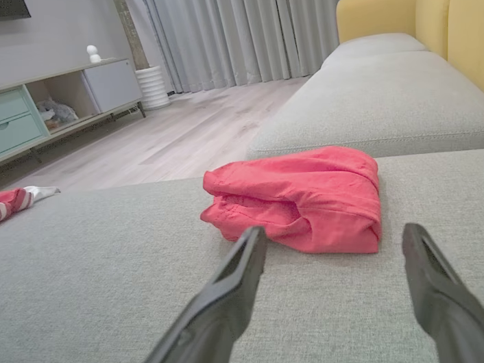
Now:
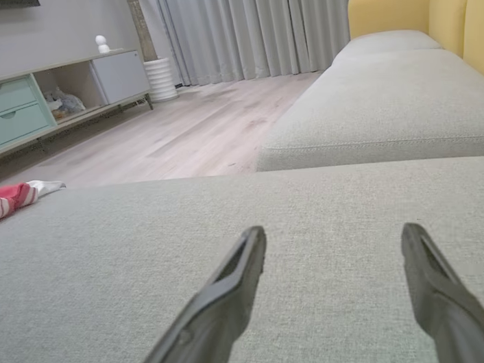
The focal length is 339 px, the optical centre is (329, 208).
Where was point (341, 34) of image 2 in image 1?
[331, 39]
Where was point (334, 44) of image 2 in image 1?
[324, 49]
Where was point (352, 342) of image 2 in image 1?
[318, 313]
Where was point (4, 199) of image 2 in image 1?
[1, 204]
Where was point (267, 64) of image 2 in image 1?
[259, 70]
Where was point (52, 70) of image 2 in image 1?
[44, 81]
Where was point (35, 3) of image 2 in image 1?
[26, 15]
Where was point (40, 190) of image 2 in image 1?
[35, 194]
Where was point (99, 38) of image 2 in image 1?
[90, 47]
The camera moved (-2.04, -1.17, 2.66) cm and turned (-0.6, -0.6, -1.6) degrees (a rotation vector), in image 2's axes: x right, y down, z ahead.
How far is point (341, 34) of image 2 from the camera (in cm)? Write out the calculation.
Same point in image 1: (331, 39)
Lens distortion: small
Without the rotation = (331, 39) rotated by (0.6, 0.6, 1.6) degrees = (339, 35)
Parallax in x = 339 − 341 = -2 px, too small to triangulate
Depth by eye ≈ 337.5 cm
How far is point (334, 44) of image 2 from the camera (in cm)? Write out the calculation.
Same point in image 1: (324, 49)
Lens distortion: small
Without the rotation = (324, 49) rotated by (0.6, 0.6, 1.6) degrees = (332, 45)
Parallax in x = 332 − 334 = -2 px, too small to triangulate
Depth by eye ≈ 342.7 cm
